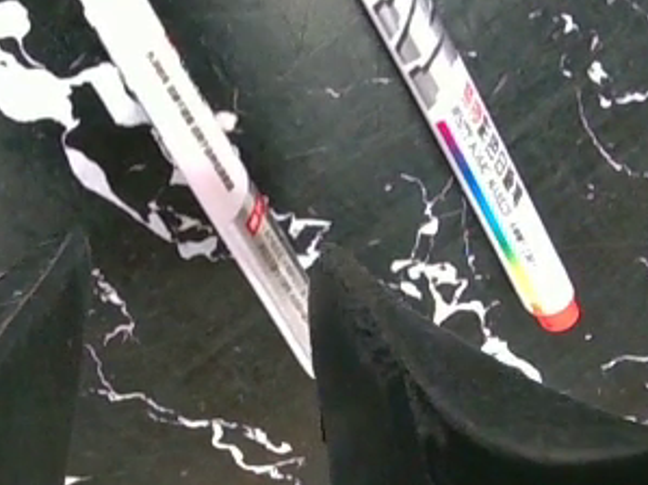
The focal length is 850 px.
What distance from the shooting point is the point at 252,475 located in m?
0.212

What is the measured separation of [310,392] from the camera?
20.0 cm

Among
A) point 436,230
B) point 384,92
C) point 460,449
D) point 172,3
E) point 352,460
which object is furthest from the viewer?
point 436,230

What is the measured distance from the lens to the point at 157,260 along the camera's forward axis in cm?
16.8

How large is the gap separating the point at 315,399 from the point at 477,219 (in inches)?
2.21

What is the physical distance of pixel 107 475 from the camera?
0.654 ft

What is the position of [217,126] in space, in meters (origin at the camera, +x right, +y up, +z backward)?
(-0.019, 0.021, -0.153)

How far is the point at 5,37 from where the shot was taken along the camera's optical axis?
5.26 inches

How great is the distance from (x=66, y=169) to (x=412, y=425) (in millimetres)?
95

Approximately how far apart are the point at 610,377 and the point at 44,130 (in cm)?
15.1

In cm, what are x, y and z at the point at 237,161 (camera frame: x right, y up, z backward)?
(-1.6, 1.5, -15.8)

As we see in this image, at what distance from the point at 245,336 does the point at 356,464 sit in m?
0.081

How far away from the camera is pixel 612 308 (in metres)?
0.209

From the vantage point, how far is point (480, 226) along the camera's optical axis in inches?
7.25

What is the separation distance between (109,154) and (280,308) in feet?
0.161

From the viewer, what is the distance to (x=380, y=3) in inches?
5.50

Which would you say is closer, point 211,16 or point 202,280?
point 211,16

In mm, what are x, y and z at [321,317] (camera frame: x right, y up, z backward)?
(-1, -11, -136)

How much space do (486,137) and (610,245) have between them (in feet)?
0.176

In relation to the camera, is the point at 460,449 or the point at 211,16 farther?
the point at 211,16

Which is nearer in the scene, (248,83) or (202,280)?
(248,83)

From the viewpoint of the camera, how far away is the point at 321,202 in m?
0.170

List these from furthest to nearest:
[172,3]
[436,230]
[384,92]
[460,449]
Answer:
[436,230], [384,92], [172,3], [460,449]
